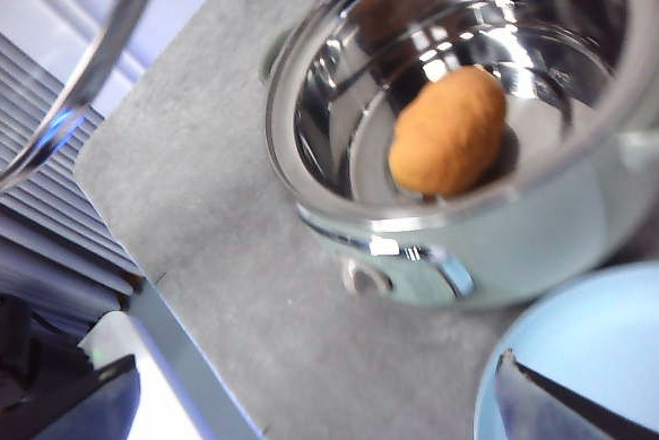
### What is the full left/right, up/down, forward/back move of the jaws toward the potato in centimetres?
right: 8 centimetres / up: 4 centimetres / forward: 20 centimetres

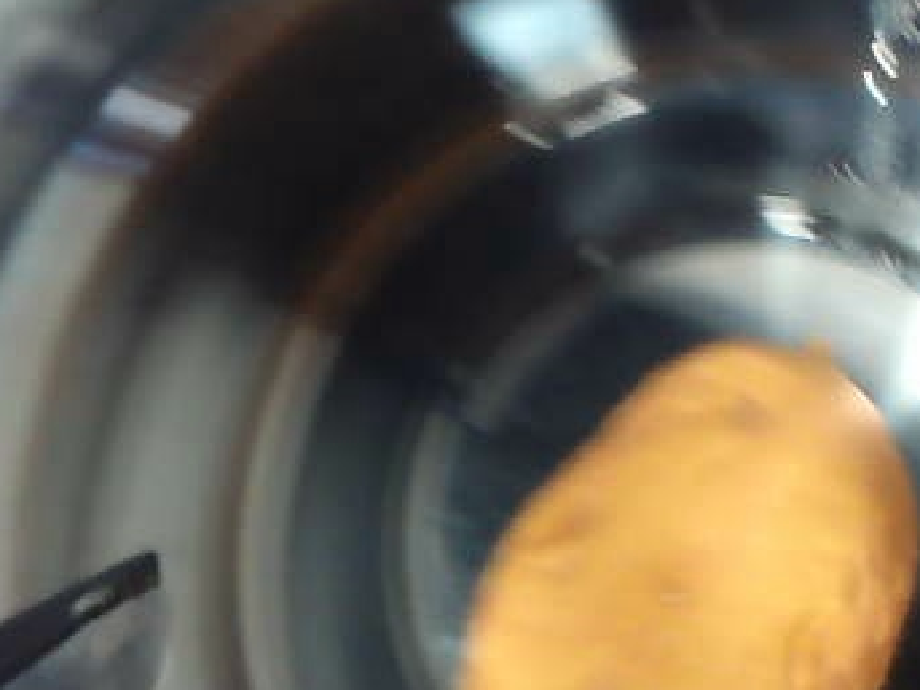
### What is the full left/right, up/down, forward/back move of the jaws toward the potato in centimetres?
right: 1 centimetre / down: 2 centimetres / forward: 3 centimetres

